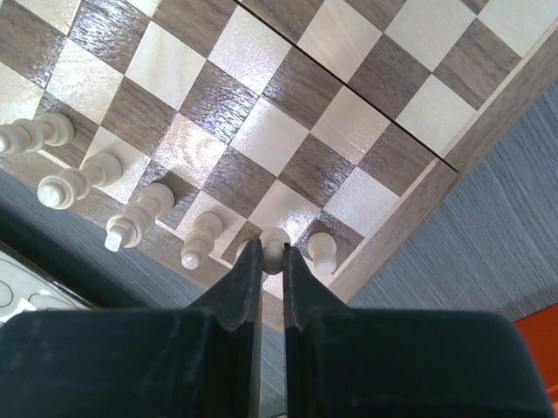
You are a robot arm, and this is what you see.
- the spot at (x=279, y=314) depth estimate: 8.5 in
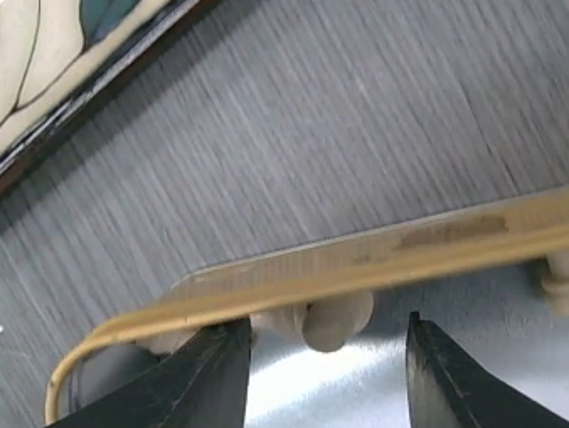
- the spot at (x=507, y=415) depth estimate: 3.4 in
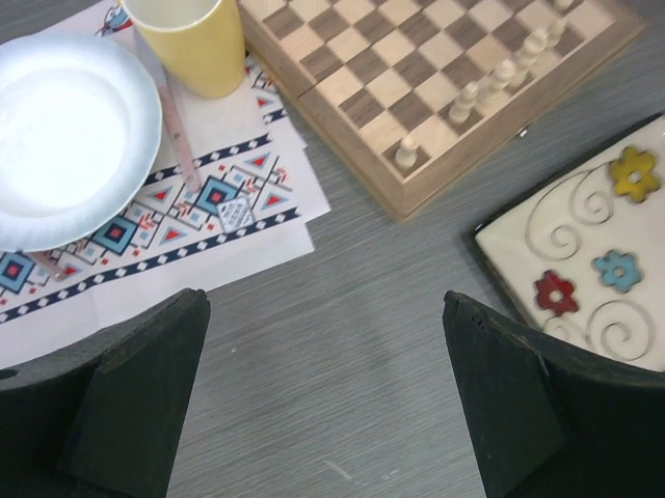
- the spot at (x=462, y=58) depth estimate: 14.3 in
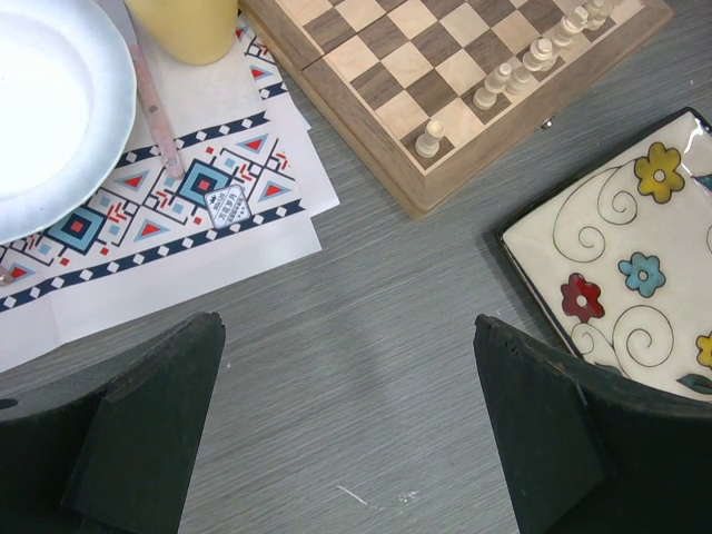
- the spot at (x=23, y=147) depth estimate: 12.2 in
